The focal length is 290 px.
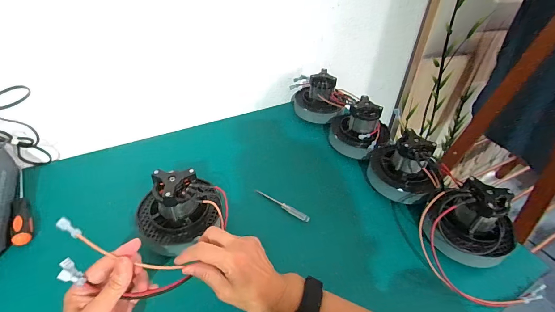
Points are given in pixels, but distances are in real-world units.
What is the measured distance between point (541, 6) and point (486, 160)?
53.23 inches

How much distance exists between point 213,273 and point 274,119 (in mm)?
483

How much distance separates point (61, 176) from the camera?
1.873 feet

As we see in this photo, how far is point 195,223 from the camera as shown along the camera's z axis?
44.5cm

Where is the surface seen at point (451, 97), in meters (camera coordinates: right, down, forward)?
(0.648, -0.220, 1.065)

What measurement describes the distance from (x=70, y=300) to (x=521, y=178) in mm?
2073

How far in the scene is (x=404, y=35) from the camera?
0.869 metres

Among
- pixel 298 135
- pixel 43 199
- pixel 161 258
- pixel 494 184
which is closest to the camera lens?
pixel 161 258

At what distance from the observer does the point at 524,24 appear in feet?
2.594

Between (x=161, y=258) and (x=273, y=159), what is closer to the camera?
(x=161, y=258)

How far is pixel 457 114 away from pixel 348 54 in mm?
627

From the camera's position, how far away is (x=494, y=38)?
36.41 inches

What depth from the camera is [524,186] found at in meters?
1.639

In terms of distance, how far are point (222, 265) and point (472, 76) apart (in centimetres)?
111.1

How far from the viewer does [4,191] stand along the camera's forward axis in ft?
1.571

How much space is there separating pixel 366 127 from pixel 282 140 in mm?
190

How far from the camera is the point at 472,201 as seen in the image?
0.426 metres

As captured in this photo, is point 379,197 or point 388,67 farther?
point 388,67

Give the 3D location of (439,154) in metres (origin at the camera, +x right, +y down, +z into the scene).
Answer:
(0.705, -0.008, 1.249)

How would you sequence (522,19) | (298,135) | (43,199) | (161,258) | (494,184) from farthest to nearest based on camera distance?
(494,184)
(522,19)
(298,135)
(43,199)
(161,258)

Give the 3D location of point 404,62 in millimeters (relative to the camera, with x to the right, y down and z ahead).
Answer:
(429, -316, 957)

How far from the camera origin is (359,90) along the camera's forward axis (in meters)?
0.924

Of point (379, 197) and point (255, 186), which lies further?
point (255, 186)
